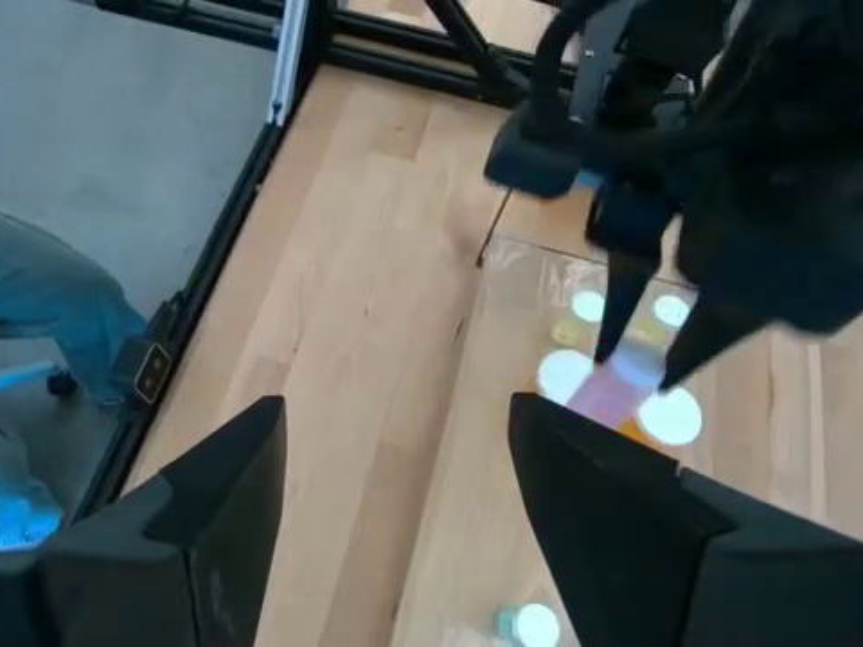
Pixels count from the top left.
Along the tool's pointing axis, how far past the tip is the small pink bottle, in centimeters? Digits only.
14
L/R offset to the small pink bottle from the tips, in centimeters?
11 to the right
